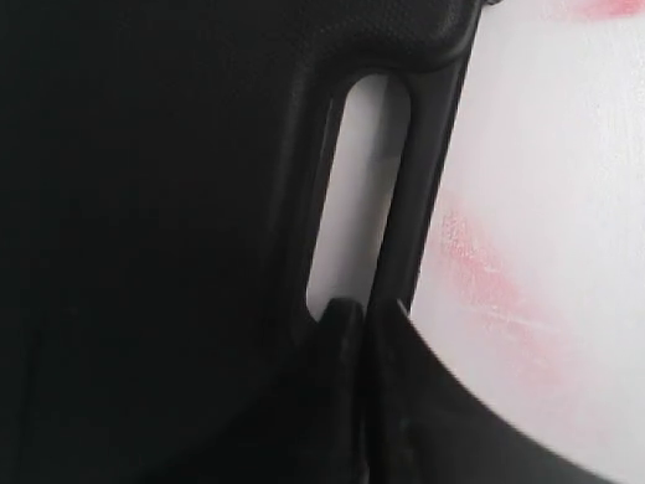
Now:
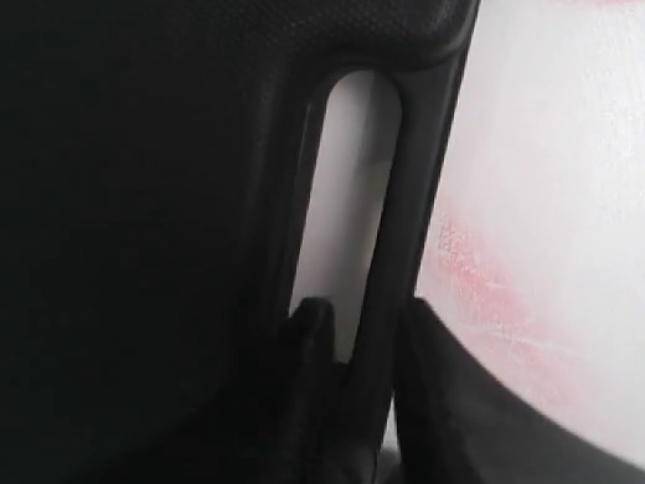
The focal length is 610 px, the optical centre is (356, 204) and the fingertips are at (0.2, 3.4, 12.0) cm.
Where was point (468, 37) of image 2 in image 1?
[469, 45]
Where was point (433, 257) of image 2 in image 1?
[436, 243]
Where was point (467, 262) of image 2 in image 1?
[466, 248]
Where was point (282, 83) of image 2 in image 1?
[309, 80]
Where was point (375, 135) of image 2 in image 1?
[387, 132]
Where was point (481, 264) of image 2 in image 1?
[480, 250]
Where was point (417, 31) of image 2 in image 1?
[425, 38]
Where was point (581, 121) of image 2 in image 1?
[569, 123]
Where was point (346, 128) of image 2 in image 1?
[362, 125]
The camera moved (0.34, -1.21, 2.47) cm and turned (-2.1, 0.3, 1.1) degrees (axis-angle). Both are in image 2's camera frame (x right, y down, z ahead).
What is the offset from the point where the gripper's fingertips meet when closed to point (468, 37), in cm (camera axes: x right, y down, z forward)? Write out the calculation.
Same point in image 1: (469, 45)
Lens distortion: small
With the camera's turn undone = (469, 45) rotated by (2.1, -0.3, -1.1) degrees = (464, 19)
Shift in y = 19 - 37 = -18 px
Pixels from centre = 19 - 204 = -185 px
Depth = (focal length * move down - pixels from centre * move ahead) / shift = (610 * (-1.21) - (-185) * 2.47) / (-18) = (-738.1 - (-456.95)) / (-18) = -281.15 / (-18) = 15.6 cm
Right of the camera = (x - centre x) * depth / focal length = (468 - 356) * 15.6 / 610 = 2.9 cm
Down from the camera = (y - centre y) * depth / focal length = (37 - 204) * 15.6 / 610 = -4.3 cm
From the fingertips = (right, down, depth) - fingertips = (2.9, -4.3, 15.6) - (0.2, 3.4, 12.0) = (2.7, -7.7, 3.6) cm
Between the fingers? no
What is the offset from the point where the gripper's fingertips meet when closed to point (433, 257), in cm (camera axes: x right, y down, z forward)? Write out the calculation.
Same point in image 1: (436, 243)
Lens distortion: small
With the camera's turn undone = (436, 243) rotated by (2.1, -0.3, -1.1) degrees = (433, 219)
Shift in y = 219 - 257 = -38 px
Pixels from centre = 219 - 204 = 15 px
Depth = (focal length * move down - pixels from centre * move ahead) / shift = (610 * (-1.21) - 15 * 2.47) / (-38) = (-738.1 - 37.05) / (-38) = -775.15 / (-38) = 20.4 cm
Right of the camera = (x - centre x) * depth / focal length = (433 - 356) * 20.4 / 610 = 2.6 cm
Down from the camera = (y - centre y) * depth / focal length = (257 - 204) * 20.4 / 610 = 1.8 cm
From the fingertips = (right, down, depth) - fingertips = (2.6, 1.8, 20.4) - (0.2, 3.4, 12.0) = (2.4, -1.6, 8.4) cm
Between the fingers? no
